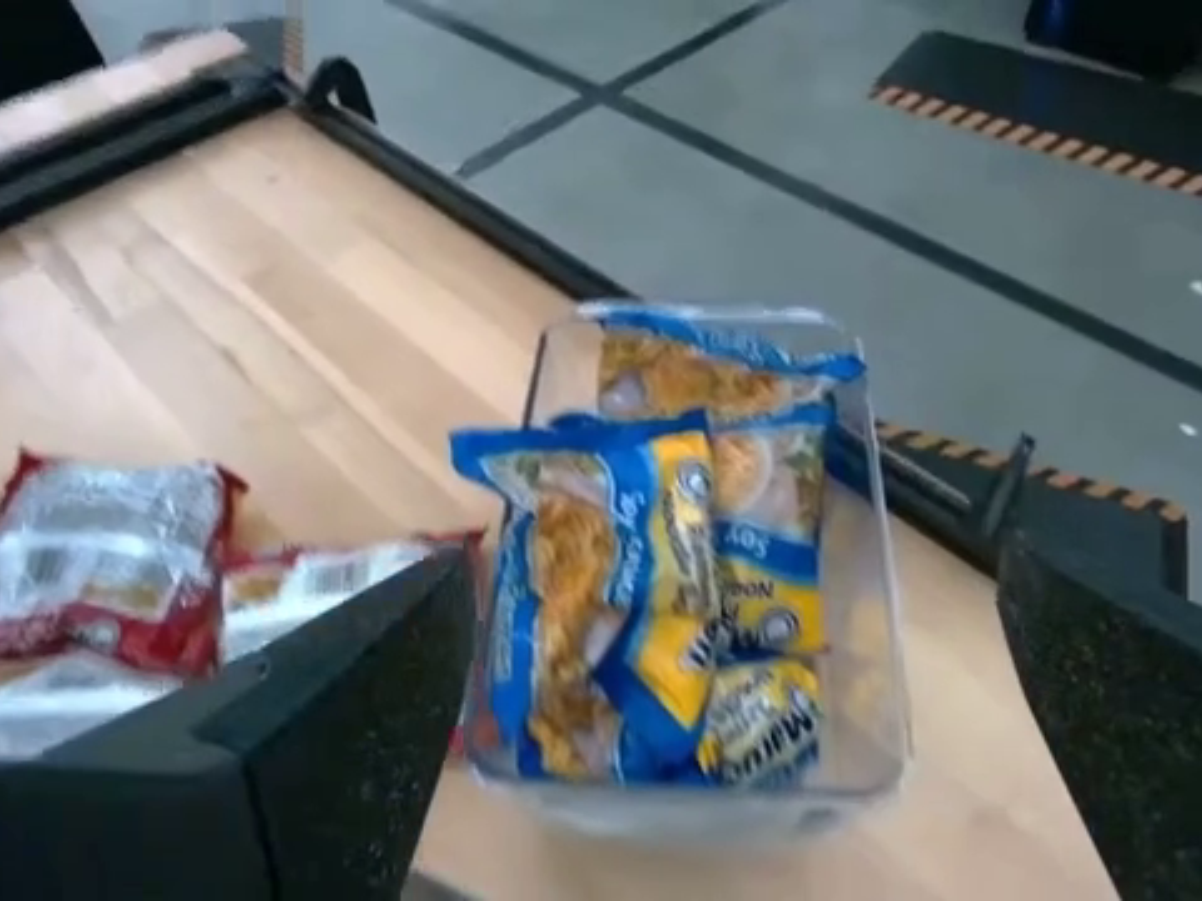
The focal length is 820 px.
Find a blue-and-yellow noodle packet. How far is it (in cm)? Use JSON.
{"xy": [604, 559], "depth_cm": 30.2}
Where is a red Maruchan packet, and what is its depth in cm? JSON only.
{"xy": [88, 574], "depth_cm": 38.7}
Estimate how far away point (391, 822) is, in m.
0.082
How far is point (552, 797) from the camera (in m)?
0.280
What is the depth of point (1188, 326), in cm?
173.7
